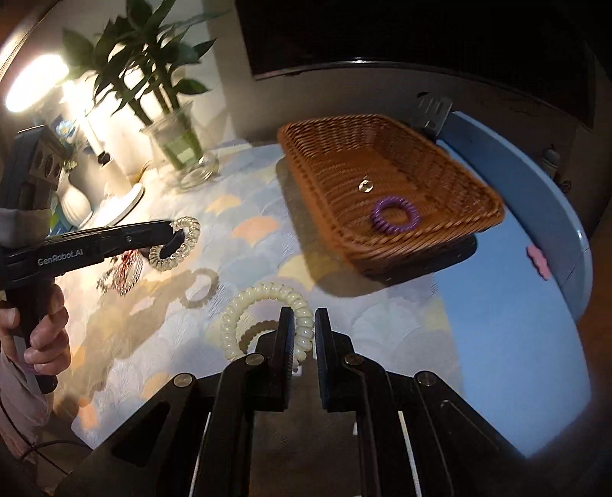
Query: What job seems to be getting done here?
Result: Someone appears to be using hand-held grippers to pick up ring-shaped accessories and put them in a basket.
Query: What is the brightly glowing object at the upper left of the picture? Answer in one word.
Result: Lamp
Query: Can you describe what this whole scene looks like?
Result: A table with a pastel scalloped-pattern cover holds a brown wicker basket, a leafy plant in a glass vase and a bright lamp. A purple coiled ring and a small shiny ring lie in the basket, while black grippers hold a pale coiled ring and a clear beaded-looking one. A hand is visible at the left, and a large dark screen is behind the table.
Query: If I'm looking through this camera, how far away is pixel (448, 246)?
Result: 195 mm
